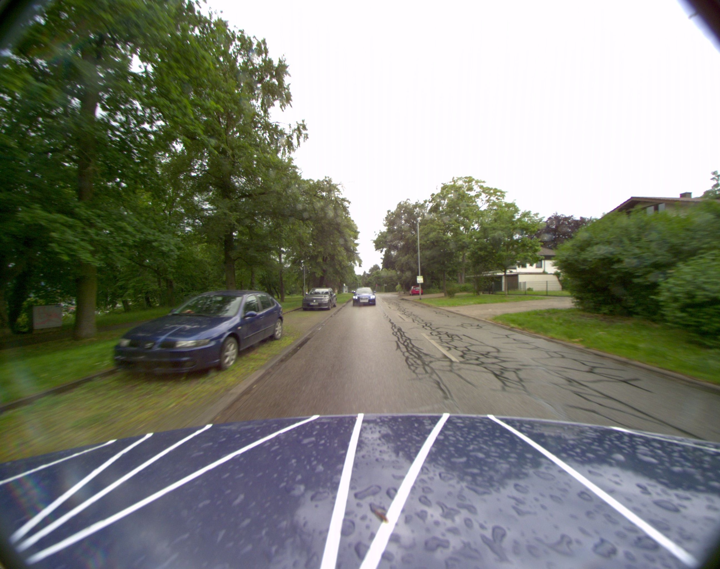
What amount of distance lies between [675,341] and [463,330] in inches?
200

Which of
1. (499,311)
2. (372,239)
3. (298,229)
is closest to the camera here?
(499,311)

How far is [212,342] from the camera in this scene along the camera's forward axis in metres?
4.35

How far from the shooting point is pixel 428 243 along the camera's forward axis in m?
27.7

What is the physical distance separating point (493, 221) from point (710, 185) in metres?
36.1

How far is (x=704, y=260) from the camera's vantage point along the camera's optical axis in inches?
239

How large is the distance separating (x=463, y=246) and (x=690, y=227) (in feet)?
59.9

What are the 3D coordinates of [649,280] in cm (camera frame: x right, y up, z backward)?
(776, 19, -681)

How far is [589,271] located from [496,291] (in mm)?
21183

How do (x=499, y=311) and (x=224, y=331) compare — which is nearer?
(x=224, y=331)

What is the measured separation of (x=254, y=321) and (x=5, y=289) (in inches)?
547

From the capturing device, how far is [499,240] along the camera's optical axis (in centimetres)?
2096

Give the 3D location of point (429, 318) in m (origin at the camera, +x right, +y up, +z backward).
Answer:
(3.38, -1.55, -12.59)

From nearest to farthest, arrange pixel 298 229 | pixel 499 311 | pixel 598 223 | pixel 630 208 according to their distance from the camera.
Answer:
pixel 598 223, pixel 499 311, pixel 298 229, pixel 630 208

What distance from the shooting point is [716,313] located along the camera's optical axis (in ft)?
16.2

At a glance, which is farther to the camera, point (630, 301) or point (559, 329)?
point (630, 301)

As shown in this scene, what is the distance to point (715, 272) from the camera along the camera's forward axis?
17.6ft

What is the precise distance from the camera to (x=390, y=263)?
162 feet

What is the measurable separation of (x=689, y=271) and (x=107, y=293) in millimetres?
24854

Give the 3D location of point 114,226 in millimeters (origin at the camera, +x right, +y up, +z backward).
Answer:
(-8432, 2092, -8636)

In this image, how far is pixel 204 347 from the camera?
4.21 meters

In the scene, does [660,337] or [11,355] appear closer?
[660,337]

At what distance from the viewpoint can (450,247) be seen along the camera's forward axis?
25276mm
